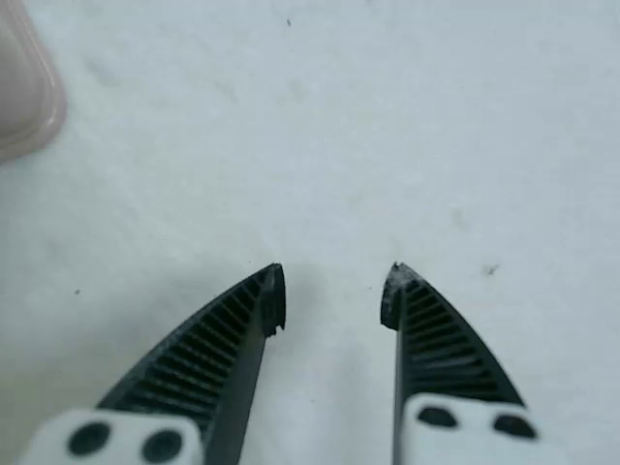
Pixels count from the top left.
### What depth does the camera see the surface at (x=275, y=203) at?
~0.178 m

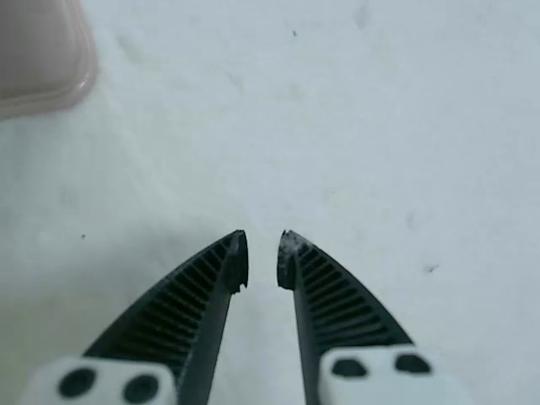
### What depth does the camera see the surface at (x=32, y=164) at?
~0.154 m

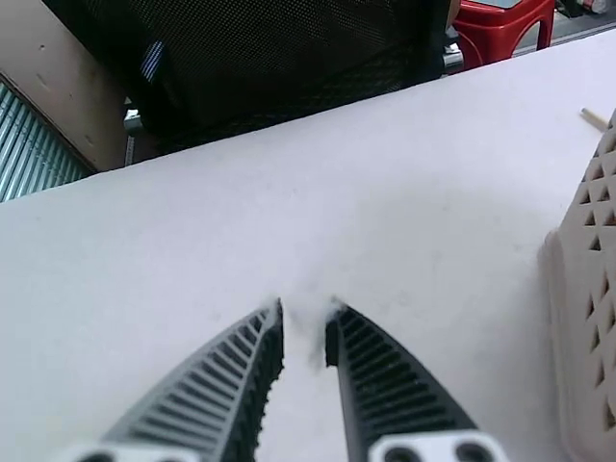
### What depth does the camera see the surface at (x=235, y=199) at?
~0.348 m

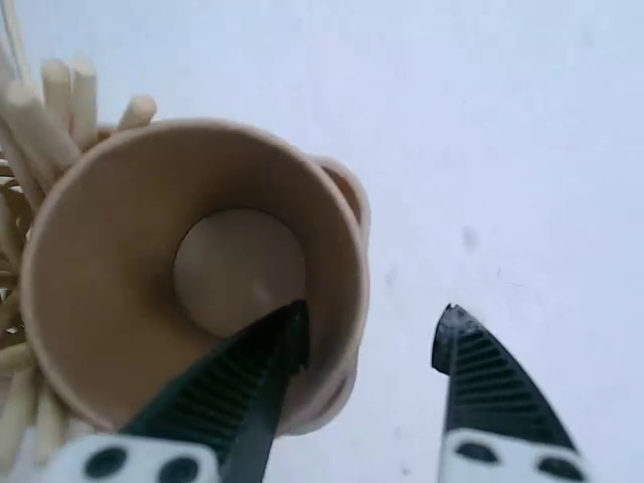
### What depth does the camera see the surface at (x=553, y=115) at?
~0.312 m

